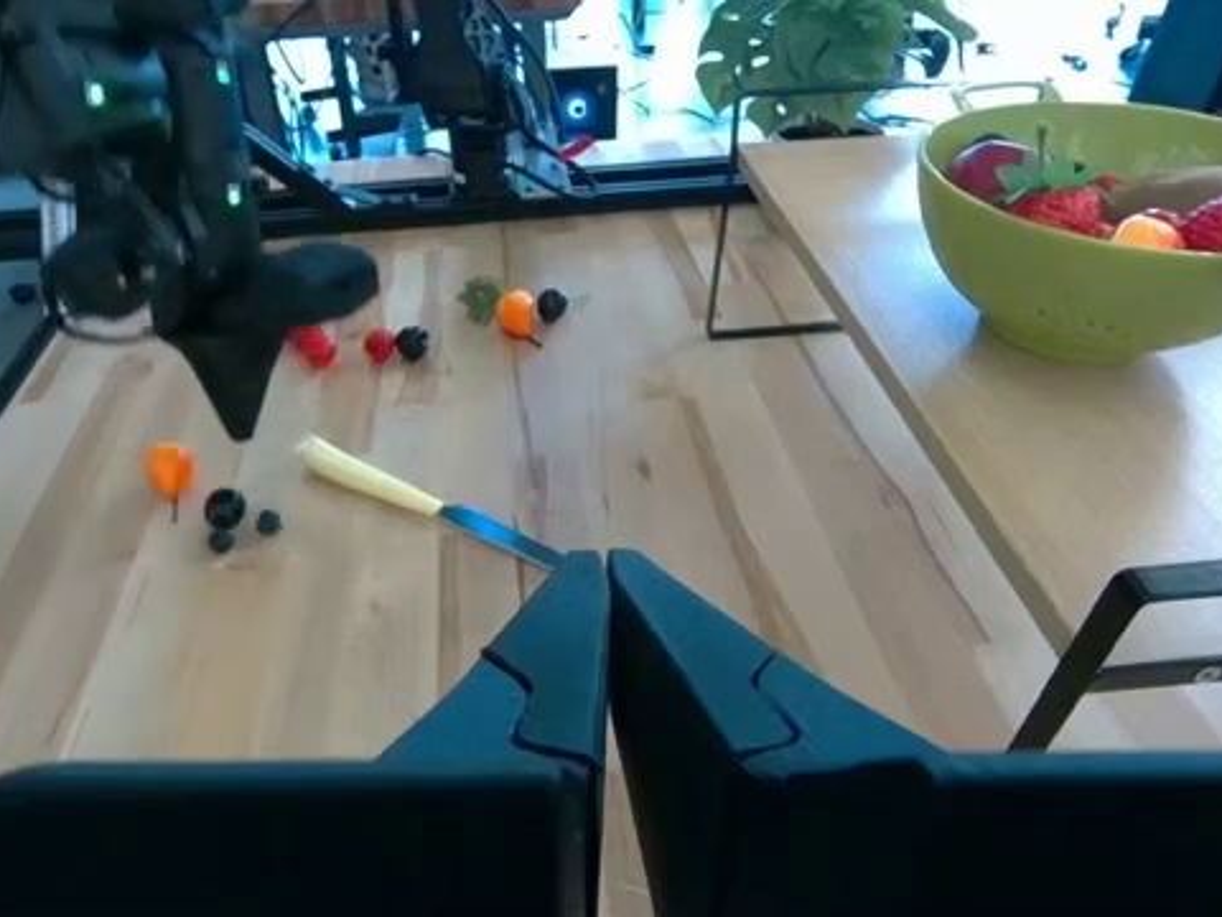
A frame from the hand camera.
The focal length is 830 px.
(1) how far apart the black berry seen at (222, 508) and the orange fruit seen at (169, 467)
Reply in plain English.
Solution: Straight-line distance, the black berry seen at (222, 508) to the orange fruit seen at (169, 467): 0.053 meters.
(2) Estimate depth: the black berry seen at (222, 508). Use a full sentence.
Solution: The z-distance from the camera to the black berry seen at (222, 508) is 0.478 meters.
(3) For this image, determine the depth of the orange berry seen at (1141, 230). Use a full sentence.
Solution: In this image, the depth of the orange berry seen at (1141, 230) is roughly 0.279 meters.
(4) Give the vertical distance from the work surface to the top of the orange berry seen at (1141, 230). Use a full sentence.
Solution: The top of the orange berry seen at (1141, 230) is 0.215 meters above the work surface.
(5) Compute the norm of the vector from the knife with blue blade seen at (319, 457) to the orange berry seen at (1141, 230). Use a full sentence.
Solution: The knife with blue blade seen at (319, 457) and the orange berry seen at (1141, 230) sit about 0.425 meters from each other.
